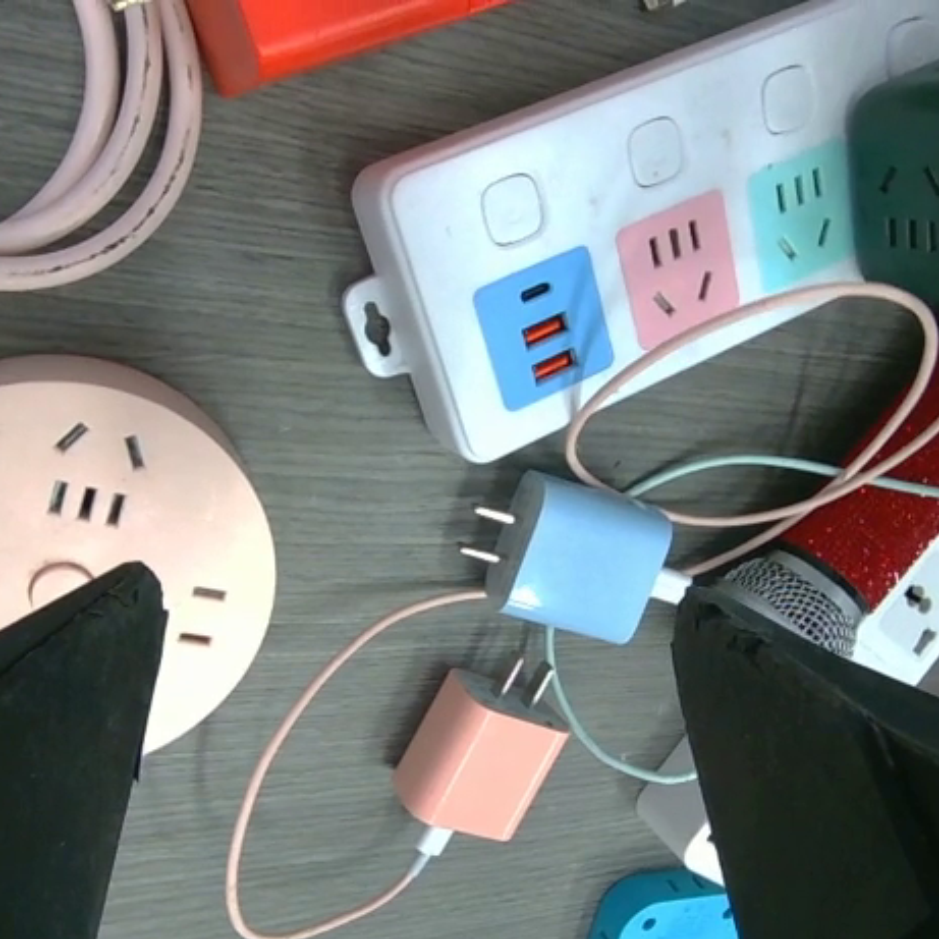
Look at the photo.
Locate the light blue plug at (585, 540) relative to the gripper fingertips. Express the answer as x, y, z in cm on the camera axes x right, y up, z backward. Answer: [4.6, 0.4, -10.4]
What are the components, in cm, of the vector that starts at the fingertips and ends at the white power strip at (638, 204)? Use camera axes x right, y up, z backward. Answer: [5.4, 9.1, -7.4]
